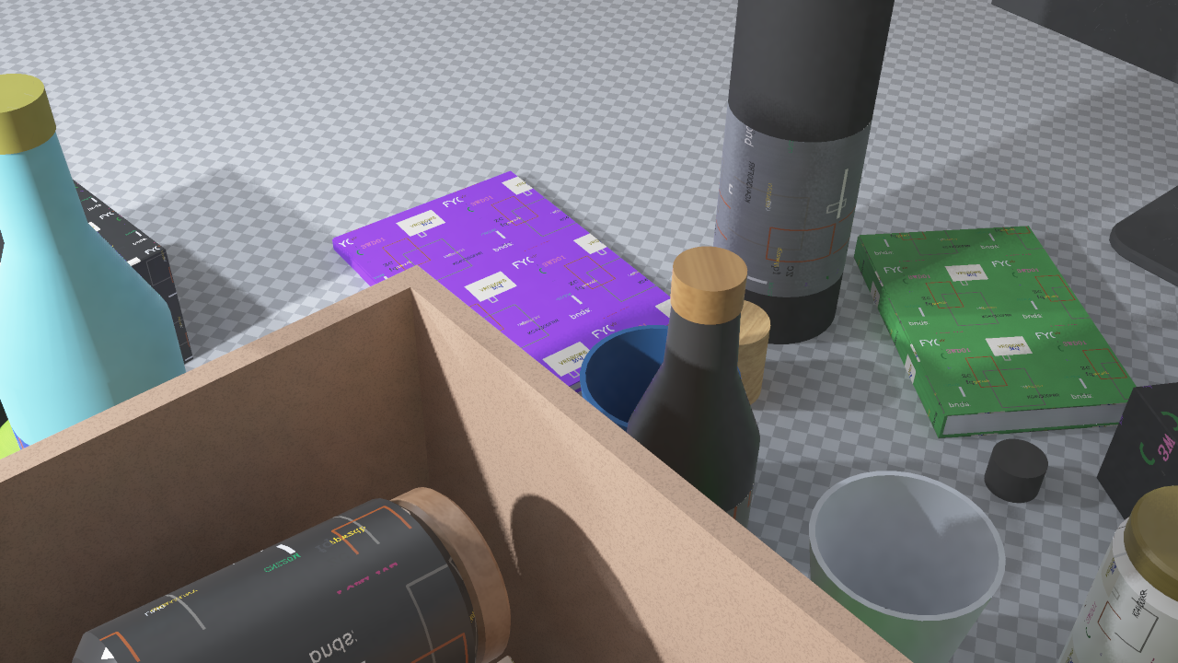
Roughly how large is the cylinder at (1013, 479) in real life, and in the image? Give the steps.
Actual size ≈ 3.7 cm
Edges: (1006, 500), (1026, 441)
Apparent size = √((1026 − 1006)² + (500 − 441)²) = 62 px
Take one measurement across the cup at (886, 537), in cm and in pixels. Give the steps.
Actual size ≈ 9.1 cm
Edges: (827, 490), (981, 613)
Apparent size = √((981 − 827)² + (613 − 490)²) = 197 px
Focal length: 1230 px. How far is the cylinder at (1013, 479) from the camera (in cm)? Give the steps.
Distance from the camera = focal length × actual size ÷ apparent size = 1230 × 3.7 ÷ 62 = 73.4 cm
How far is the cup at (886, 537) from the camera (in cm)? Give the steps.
Distance from the camera = focal length × actual size ÷ apparent size = 1230 × 9.1 ÷ 197 = 56.8 cm
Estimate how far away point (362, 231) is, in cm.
88.7
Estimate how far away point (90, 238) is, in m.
0.49
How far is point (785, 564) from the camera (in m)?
0.39
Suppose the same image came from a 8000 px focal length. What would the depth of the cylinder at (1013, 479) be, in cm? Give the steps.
Distance from the camera = focal length × actual size ÷ apparent size = 8000 × 3.7 ÷ 62 = 477.4 cm
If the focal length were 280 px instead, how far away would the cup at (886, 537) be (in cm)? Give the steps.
Distance from the camera = focal length × actual size ÷ apparent size = 280 × 9.1 ÷ 197 = 12.9 cm
